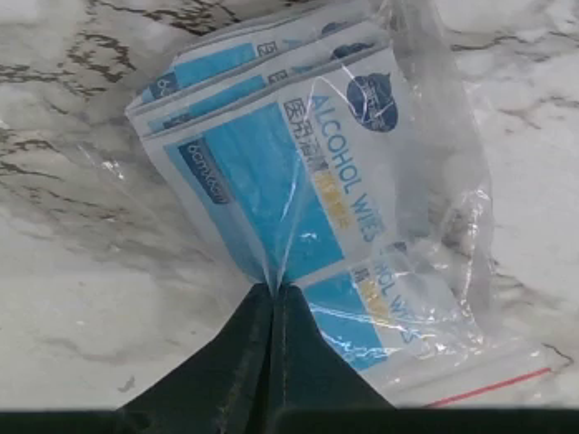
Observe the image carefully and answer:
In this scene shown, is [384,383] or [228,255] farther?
[384,383]

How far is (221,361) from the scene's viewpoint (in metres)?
0.10

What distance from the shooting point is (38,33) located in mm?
130

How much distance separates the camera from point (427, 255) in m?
0.16

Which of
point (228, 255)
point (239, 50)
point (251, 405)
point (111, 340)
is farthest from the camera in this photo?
point (111, 340)

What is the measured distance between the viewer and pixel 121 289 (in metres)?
0.16

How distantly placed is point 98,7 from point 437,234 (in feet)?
0.31

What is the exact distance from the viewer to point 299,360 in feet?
0.32

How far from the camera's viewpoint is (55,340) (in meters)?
0.17

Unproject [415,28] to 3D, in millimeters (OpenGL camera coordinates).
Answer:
(27, 40, -136)

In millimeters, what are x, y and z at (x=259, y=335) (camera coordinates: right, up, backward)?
(-5, -20, -110)

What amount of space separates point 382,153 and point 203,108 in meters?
0.04

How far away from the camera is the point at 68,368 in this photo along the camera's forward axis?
0.17 m

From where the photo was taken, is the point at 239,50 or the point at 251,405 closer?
the point at 251,405

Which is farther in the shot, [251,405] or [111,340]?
[111,340]

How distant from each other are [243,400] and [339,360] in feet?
0.07

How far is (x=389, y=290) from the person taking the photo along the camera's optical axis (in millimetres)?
158

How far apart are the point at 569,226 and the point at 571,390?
0.06 m

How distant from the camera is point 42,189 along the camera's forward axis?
5.79 inches

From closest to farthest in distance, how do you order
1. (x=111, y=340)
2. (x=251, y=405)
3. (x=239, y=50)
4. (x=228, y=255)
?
(x=251, y=405)
(x=239, y=50)
(x=228, y=255)
(x=111, y=340)

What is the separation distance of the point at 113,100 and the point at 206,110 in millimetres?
22

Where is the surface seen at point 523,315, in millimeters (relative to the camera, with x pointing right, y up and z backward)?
(66, -28, -180)

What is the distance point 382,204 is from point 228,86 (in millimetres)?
44
